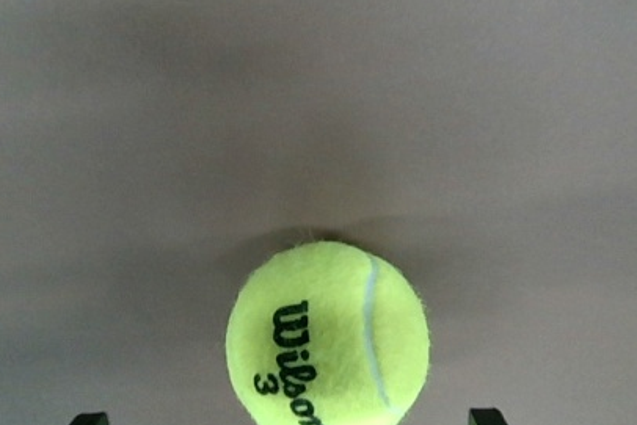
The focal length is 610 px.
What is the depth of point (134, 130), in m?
0.204
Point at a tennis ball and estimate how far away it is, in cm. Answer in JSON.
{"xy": [328, 342], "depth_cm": 17.1}
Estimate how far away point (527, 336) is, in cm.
23.8
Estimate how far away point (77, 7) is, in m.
0.188
